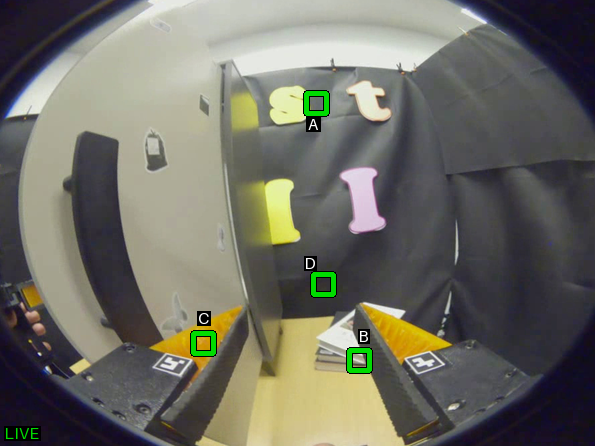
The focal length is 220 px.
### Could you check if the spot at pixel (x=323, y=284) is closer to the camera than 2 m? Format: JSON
{"result": true}

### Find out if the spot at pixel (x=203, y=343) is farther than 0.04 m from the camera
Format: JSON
{"result": true}

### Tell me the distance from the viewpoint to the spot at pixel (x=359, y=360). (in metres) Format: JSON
{"result_m": 0.388}

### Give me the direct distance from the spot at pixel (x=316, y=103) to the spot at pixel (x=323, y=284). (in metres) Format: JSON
{"result_m": 0.906}

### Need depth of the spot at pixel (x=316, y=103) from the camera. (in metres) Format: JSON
{"result_m": 0.859}

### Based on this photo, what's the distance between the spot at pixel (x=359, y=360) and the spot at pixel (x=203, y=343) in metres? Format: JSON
{"result_m": 0.464}

